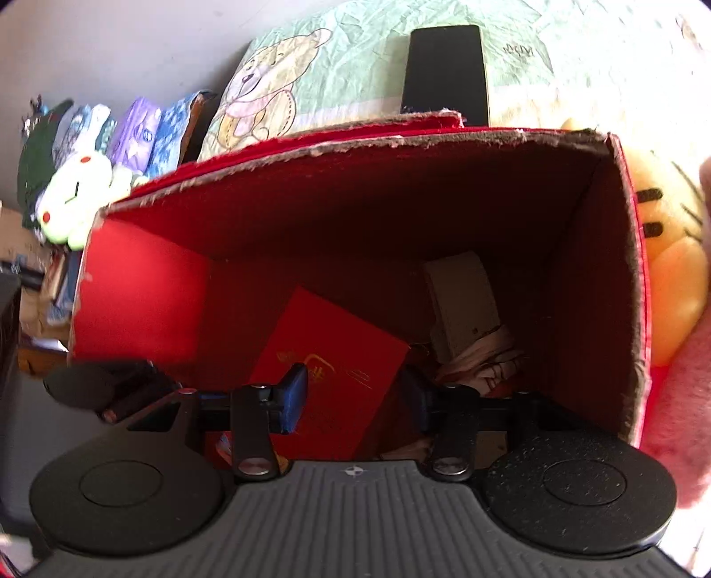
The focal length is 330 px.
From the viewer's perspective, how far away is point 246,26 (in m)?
0.39

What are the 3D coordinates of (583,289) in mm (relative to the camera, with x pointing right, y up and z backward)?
(88, 0, -107)

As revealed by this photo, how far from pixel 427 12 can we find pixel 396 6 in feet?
0.17

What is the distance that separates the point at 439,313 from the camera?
17.1cm

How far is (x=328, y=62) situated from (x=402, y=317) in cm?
30.0

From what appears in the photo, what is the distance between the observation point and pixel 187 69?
476 mm

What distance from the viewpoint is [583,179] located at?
9.1 cm

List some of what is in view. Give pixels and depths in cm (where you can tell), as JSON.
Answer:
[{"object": "black slab", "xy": [444, 71], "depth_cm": 24.0}, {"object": "small white box", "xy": [462, 307], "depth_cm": 16.6}, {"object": "green-white plush", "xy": [75, 191]}, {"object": "yellow plush", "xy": [666, 266]}, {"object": "bear-print sheet", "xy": [311, 75], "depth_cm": 31.8}]

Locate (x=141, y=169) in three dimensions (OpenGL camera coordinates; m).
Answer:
(-0.347, 0.191, -0.428)

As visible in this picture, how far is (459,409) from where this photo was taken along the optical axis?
80 millimetres

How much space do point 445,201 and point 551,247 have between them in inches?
2.77

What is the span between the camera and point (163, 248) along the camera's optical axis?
0.24 m

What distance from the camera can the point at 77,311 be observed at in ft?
0.56

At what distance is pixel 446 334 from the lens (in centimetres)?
16.8

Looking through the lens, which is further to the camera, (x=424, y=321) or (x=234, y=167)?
(x=424, y=321)

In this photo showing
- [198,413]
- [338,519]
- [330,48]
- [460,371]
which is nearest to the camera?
[338,519]

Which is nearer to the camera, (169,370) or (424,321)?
(424,321)

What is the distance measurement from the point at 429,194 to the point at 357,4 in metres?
0.41
